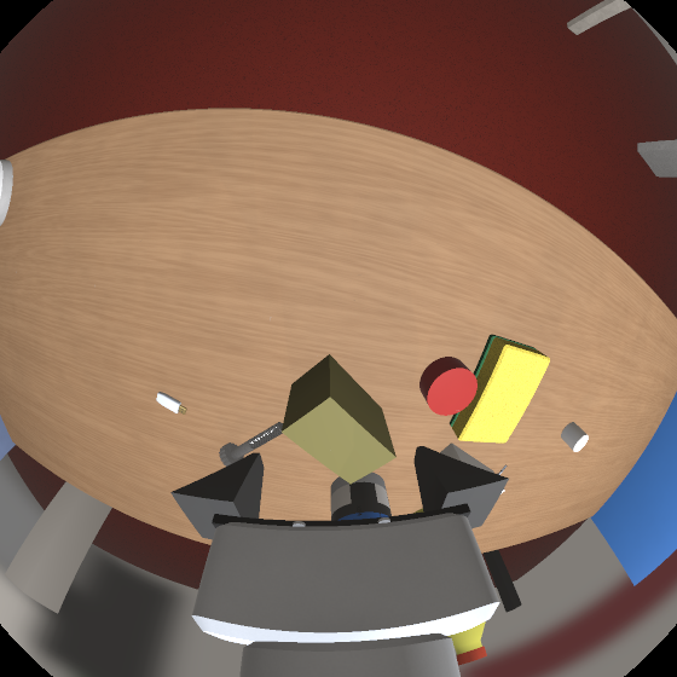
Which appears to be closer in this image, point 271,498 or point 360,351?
point 360,351

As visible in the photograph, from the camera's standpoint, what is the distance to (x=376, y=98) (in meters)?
0.80

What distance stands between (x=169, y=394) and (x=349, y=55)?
1.34 m

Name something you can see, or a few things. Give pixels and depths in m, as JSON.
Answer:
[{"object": "cylinder", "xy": [447, 386], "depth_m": 0.194}, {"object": "sponge", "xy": [501, 391], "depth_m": 0.192}, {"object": "block", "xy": [337, 422], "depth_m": 0.155}, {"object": "plug", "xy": [171, 403], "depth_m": 0.209}, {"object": "bolt", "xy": [235, 453], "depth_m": 0.216}]

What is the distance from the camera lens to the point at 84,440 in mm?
237

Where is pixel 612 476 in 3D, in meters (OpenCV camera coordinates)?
(0.620, 0.313, 0.342)

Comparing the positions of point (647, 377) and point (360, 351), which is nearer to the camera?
point (360, 351)

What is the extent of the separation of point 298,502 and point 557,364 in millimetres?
313

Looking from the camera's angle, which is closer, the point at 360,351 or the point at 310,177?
the point at 310,177

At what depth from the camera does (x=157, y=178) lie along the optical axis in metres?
0.15

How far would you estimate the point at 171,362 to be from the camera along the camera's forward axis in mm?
201

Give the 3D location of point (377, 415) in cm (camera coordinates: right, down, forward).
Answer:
(2.9, 5.7, 19.9)

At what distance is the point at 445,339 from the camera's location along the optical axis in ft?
0.66

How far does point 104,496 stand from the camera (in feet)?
0.92

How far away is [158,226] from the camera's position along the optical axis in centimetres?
16.2

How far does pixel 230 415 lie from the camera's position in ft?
0.72

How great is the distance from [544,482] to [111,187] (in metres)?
0.62

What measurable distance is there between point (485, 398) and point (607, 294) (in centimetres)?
19.7
